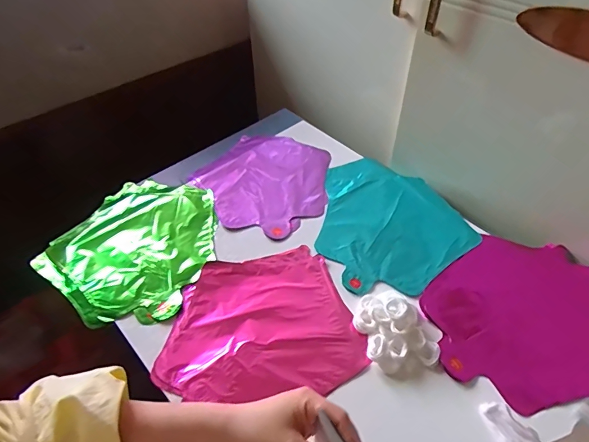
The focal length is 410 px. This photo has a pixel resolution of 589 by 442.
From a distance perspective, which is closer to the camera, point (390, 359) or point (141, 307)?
point (390, 359)

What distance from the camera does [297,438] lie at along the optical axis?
35.1 centimetres

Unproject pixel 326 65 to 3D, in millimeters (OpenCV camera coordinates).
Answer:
(102, -490, 1307)

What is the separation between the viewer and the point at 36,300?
1.031 meters

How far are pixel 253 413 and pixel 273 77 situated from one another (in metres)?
1.076

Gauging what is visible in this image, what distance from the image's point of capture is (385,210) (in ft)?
2.171

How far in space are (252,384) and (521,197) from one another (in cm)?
49.2

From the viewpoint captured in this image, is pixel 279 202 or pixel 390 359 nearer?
pixel 390 359

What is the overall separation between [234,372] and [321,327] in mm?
119

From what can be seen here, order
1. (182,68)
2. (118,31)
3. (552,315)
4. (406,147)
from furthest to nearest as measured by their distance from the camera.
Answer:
(182,68)
(118,31)
(406,147)
(552,315)

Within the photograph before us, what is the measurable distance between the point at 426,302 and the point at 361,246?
0.398ft

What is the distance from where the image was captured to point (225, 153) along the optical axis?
0.779 metres

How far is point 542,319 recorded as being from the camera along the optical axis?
52.6cm

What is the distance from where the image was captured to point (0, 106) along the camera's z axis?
38.06 inches

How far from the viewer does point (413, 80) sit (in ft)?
2.110

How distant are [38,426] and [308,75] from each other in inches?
46.13

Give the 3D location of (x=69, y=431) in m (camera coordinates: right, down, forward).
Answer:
(-0.188, 0.176, 0.348)

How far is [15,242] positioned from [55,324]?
0.222 meters

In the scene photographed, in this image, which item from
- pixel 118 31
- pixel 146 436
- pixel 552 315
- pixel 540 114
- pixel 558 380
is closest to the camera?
pixel 146 436

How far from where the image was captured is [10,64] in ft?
2.778

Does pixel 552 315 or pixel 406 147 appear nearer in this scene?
pixel 552 315

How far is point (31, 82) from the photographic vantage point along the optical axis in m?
0.915

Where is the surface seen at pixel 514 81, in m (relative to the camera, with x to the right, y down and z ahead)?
(0.306, -0.194, 0.578)
